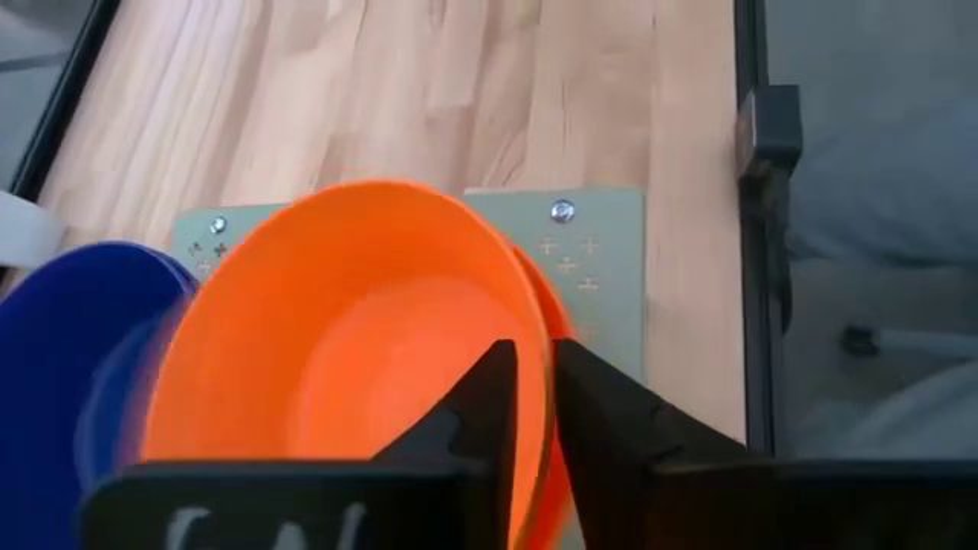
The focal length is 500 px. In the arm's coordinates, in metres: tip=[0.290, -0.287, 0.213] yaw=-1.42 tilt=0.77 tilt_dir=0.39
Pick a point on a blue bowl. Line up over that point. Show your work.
Blue bowl: at (86, 312)
Going straight down, the gripper lands at: (594, 442)
Offset right in the image ≈ -0.202 m
Offset up in the image ≈ 0.045 m
Image right, in the arm's axes = (cos(yaw), sin(yaw)) = (cos(-1.42), sin(-1.42)) = (0.150, -0.989)
Image up, in the arm's axes = (-sin(yaw), cos(yaw)) = (0.989, 0.150)
Move = offset right × image right + offset up × image up = -0.202 × (0.150, -0.989) + 0.045 × (0.989, 0.150) = (0.014, 0.207) m
Target = tip + move = (0.290, -0.287) + (0.014, 0.207) = (0.304, -0.080) m
Distance to move = √(0.014² + 0.207²) = 0.207 m
Lined up to begin with (within 0.02 m)? 0.207 ≥ 0.02, so no
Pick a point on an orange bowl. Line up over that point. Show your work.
Orange bowl: at (358, 303)
Going straight down, the gripper lands at: (594, 442)
Offset right in the image ≈ -0.064 m
Offset up in the image ≈ 0.032 m
Image right, in the arm's axes = (cos(yaw), sin(yaw)) = (cos(-1.42), sin(-1.42)) = (0.150, -0.989)
Image up, in the arm's axes = (-sin(yaw), cos(yaw)) = (0.989, 0.150)
Move = offset right × image right + offset up × image up = -0.064 × (0.150, -0.989) + 0.032 × (0.989, 0.150) = (0.022, 0.068) m
Target = tip + move = (0.290, -0.287) + (0.022, 0.068) = (0.312, -0.219) m
Distance to move = √(0.022² + 0.068²) = 0.071 m
Lined up to begin with (within 0.02 m)? 0.071 ≥ 0.02, so no
